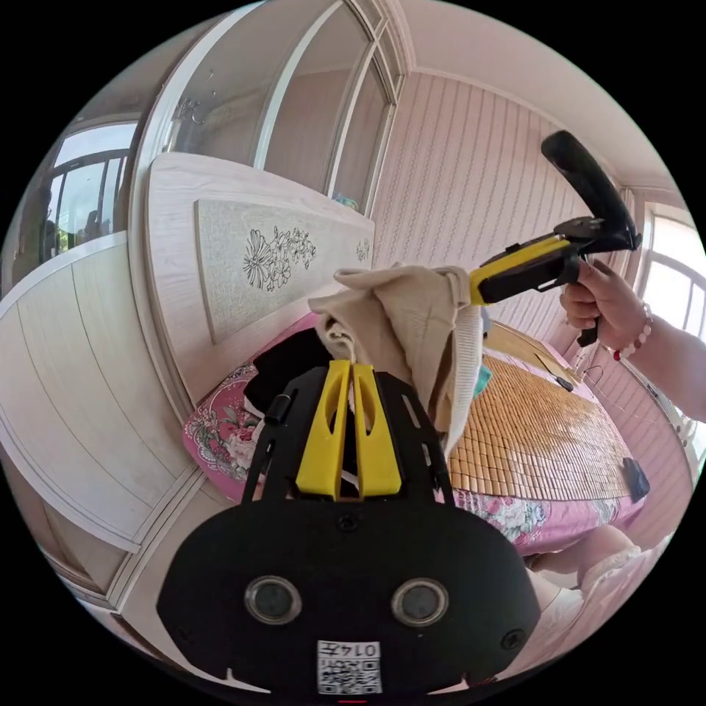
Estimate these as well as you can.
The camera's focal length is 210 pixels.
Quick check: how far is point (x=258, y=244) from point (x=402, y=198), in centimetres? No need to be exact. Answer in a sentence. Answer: The distance separating point (x=258, y=244) and point (x=402, y=198) is roughly 174 cm.
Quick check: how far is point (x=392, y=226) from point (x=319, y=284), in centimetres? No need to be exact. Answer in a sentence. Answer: The distance separating point (x=392, y=226) and point (x=319, y=284) is roughly 134 cm.
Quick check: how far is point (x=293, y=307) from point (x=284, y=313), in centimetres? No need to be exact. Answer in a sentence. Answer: The distance separating point (x=293, y=307) and point (x=284, y=313) is roughly 5 cm.
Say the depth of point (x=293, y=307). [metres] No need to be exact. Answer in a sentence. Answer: Point (x=293, y=307) lies at roughly 0.73 m from the camera.
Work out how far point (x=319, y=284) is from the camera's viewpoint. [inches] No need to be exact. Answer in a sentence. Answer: The estimated depth of point (x=319, y=284) from the camera is 35 in.
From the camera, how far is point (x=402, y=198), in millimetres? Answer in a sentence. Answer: From where the picture was taken, point (x=402, y=198) is about 1544 mm away.
